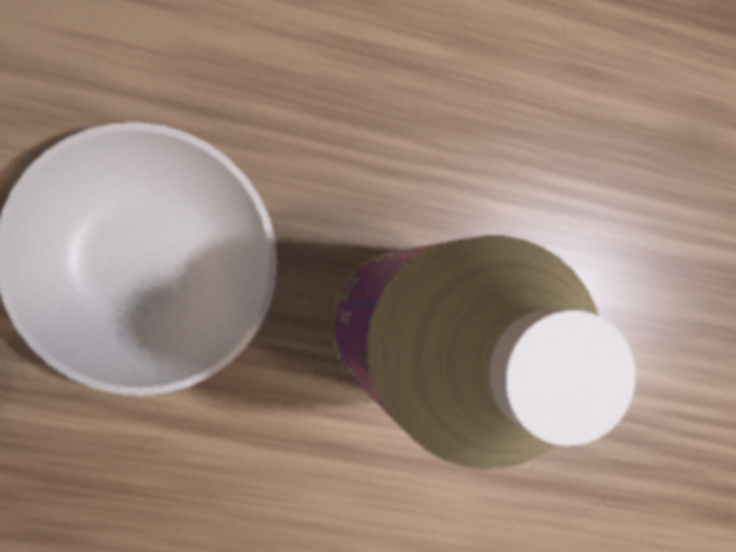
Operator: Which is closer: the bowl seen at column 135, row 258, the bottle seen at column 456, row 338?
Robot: bottle
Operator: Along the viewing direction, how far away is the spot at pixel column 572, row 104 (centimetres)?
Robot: 38.0
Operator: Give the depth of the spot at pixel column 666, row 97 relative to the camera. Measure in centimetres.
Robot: 38.6
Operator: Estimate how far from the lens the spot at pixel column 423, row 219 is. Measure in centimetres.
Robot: 37.0
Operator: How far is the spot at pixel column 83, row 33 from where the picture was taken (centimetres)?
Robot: 35.0
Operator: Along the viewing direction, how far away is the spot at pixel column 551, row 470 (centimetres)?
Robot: 37.8
